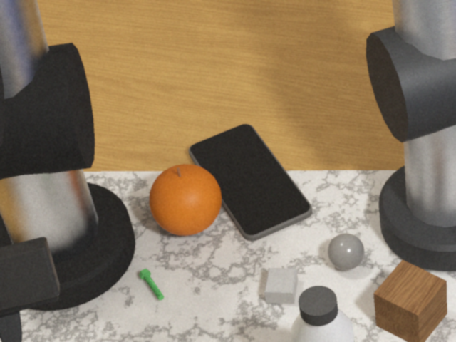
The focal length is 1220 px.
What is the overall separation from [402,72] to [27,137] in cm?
31.2

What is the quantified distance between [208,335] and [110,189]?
0.22 metres

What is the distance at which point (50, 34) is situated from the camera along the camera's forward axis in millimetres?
1451

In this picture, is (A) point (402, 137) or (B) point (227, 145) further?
(B) point (227, 145)

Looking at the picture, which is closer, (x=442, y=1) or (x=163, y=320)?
(x=442, y=1)

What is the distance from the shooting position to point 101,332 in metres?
1.11

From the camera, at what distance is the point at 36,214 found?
1084mm

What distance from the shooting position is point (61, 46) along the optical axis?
3.405 feet

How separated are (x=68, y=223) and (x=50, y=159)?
0.10 meters

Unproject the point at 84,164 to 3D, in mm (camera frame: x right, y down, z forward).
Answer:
(-122, -5, 1037)

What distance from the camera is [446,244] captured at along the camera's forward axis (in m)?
1.08

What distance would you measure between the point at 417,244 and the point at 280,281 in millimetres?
127

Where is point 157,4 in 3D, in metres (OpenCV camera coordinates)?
(-0.084, -0.200, 1.464)

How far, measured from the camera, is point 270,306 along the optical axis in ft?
3.62

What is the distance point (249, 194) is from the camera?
1.20 metres

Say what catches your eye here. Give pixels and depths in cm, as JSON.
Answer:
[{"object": "phone", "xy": [251, 182], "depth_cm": 121.0}]

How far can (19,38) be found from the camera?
0.99 metres

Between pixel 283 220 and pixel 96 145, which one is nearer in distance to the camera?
pixel 283 220
